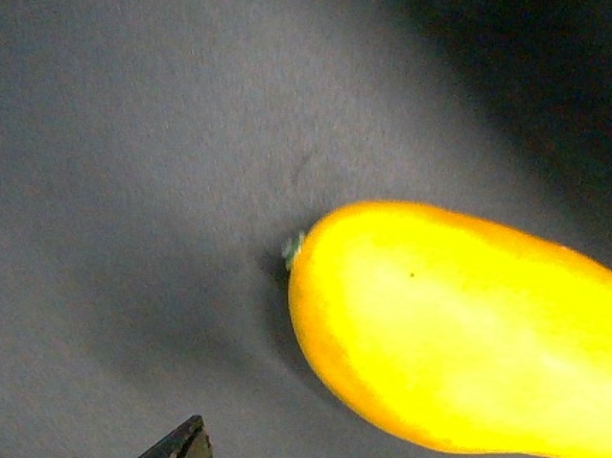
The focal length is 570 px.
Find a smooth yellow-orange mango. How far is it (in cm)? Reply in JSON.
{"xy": [465, 332], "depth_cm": 12.4}
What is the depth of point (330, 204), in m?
0.154
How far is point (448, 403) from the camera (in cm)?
12.7
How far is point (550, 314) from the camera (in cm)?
12.9
